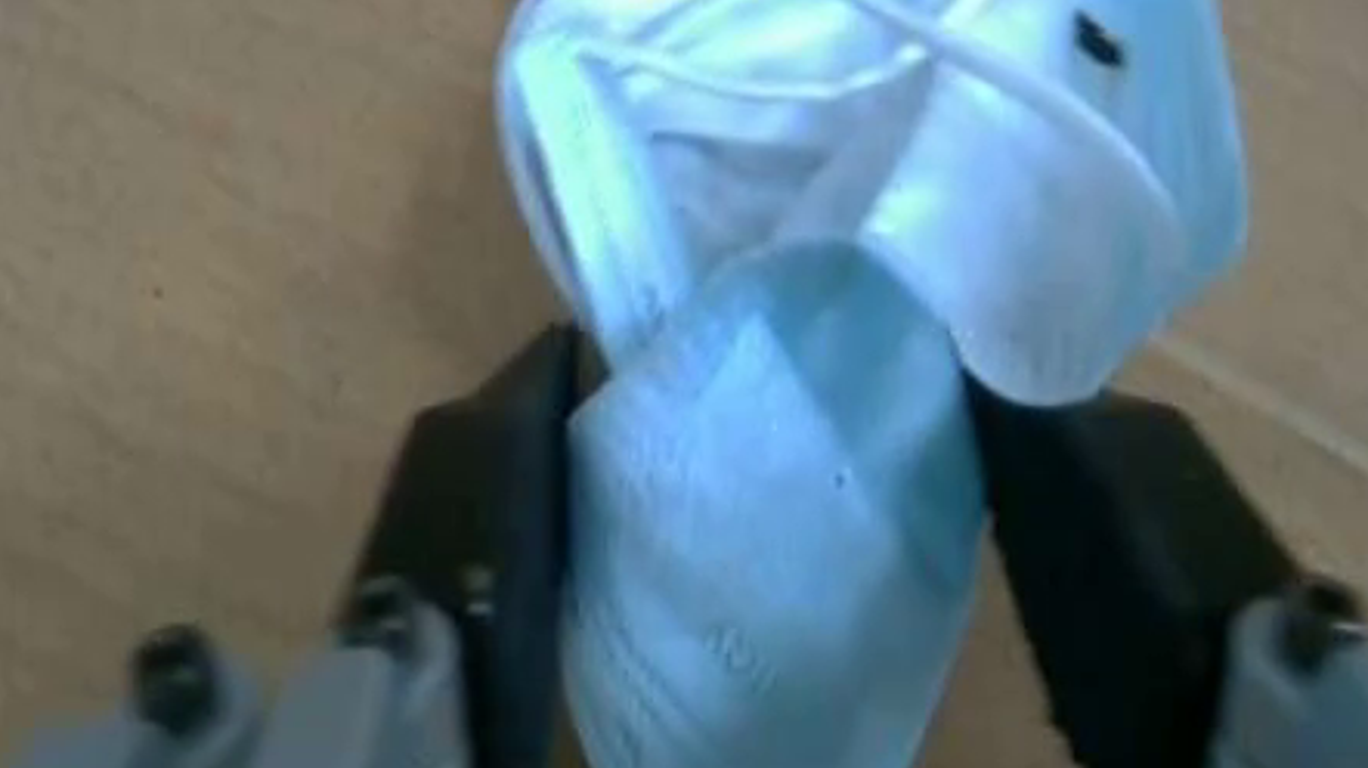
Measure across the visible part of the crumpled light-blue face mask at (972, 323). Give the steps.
True size ≈ 7.7 cm
Edges: (600, 364), (1194, 299)
Apparent size = √((1194 - 600)² + (364 - 299)²) = 598 px
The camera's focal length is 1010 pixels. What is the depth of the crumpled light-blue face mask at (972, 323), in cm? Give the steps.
Depth = focal length · true size / apparent size = 1010 · 7.7 / 598 = 13.0 cm
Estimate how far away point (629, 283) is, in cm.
13.3
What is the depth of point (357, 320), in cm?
16.4
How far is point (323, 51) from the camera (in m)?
0.177
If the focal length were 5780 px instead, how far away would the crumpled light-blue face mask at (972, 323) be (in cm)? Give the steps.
Depth = focal length · true size / apparent size = 5780 · 7.7 / 598 = 74.4 cm
